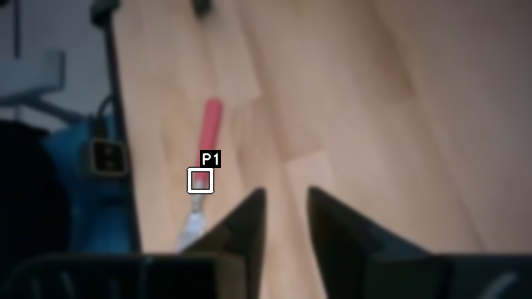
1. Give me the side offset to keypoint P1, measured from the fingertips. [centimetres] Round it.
8 centimeters to the left, approximately.
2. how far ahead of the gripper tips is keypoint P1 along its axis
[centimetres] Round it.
17 centimeters forward.
